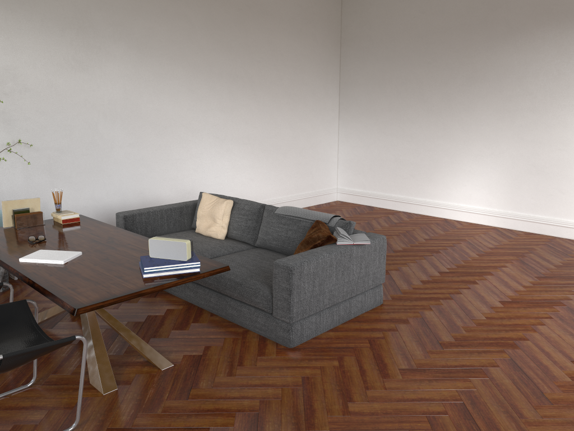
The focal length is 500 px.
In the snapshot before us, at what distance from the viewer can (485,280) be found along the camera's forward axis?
5151mm

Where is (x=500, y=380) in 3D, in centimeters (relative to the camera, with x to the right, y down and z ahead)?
(141, 102, 328)

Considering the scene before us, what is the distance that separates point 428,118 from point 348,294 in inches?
188

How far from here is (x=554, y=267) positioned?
5563mm

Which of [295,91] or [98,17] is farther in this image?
[295,91]

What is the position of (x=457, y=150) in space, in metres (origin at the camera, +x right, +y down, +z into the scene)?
(2.64, -1.17, 7.70)

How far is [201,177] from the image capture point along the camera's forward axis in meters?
7.19

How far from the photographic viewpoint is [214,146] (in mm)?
7264

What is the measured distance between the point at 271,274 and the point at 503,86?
4.95 meters

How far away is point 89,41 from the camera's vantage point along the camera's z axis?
226 inches

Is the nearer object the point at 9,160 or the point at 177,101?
the point at 9,160

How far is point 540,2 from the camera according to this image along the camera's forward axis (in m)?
6.57

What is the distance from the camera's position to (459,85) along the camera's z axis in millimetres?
7505

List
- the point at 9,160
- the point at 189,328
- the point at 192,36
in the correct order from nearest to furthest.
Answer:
the point at 189,328 → the point at 9,160 → the point at 192,36

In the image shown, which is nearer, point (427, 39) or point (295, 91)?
point (427, 39)

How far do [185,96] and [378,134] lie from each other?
353 centimetres

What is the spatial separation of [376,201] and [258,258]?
475 centimetres

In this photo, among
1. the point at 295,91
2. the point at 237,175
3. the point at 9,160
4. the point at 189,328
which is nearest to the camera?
the point at 189,328

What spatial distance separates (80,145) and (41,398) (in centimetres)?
356

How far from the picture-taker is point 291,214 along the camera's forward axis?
4.75 m

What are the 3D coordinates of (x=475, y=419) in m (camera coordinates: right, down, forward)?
(1.09, 1.11, 2.87)

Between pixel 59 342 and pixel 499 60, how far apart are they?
22.3 feet

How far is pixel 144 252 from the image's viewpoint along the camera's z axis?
3.50m
